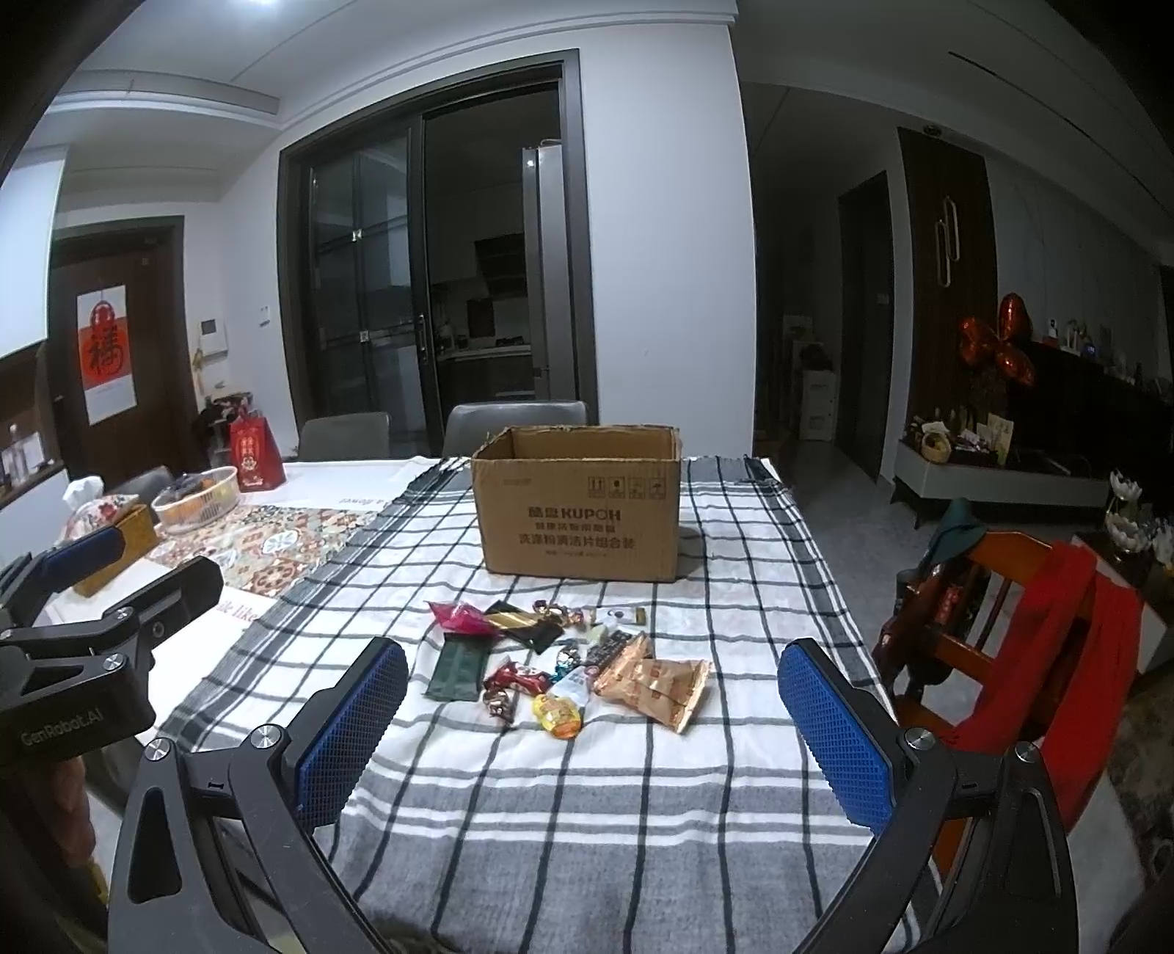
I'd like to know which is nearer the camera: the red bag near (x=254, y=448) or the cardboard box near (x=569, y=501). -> The cardboard box is nearer.
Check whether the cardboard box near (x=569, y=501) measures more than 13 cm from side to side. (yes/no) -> Yes
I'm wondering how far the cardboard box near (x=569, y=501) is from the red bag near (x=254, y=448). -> The distance is about 0.917 m.
